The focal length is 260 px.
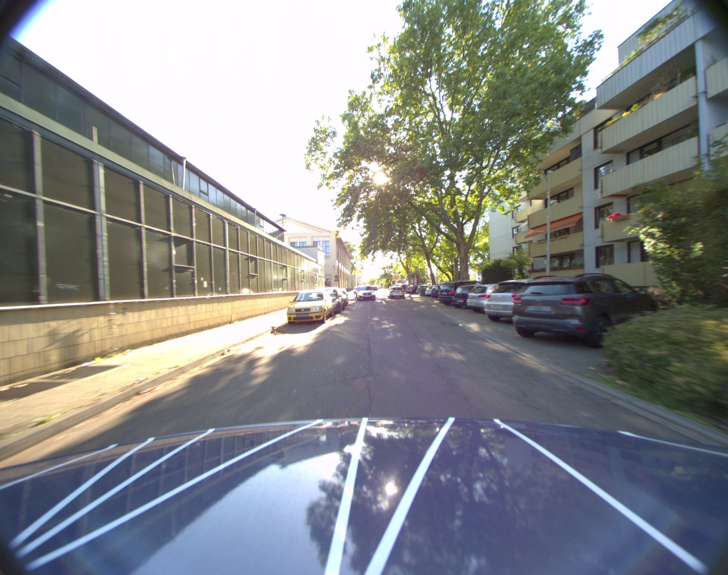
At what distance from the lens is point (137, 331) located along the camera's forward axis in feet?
20.7

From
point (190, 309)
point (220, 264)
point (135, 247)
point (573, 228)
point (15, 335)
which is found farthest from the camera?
point (573, 228)

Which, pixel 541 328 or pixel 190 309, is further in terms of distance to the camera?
pixel 190 309

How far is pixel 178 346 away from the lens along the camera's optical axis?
7291 millimetres

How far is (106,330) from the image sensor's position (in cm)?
556

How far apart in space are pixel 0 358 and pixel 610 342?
1015 centimetres

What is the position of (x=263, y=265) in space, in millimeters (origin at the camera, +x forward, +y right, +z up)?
(14336, -5725, 1374)

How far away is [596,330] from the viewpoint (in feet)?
18.4

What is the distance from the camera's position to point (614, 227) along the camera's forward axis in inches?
595

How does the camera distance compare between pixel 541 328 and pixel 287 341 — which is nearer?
pixel 541 328

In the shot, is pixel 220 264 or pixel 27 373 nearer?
pixel 27 373

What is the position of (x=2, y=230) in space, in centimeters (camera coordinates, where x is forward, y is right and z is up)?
(409, -581, 96)

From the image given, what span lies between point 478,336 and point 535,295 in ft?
7.99

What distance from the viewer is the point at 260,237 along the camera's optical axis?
14.0m

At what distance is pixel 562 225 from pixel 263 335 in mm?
23317

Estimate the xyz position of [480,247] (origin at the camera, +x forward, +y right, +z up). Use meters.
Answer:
(64.27, 28.82, 10.87)

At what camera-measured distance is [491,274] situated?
93.5ft

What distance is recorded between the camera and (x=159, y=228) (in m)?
7.17

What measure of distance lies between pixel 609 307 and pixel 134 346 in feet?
37.1

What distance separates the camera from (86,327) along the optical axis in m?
5.19

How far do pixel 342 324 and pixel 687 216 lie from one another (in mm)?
12476

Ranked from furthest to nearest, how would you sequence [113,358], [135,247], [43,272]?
[135,247] → [113,358] → [43,272]

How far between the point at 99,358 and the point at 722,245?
1631 centimetres
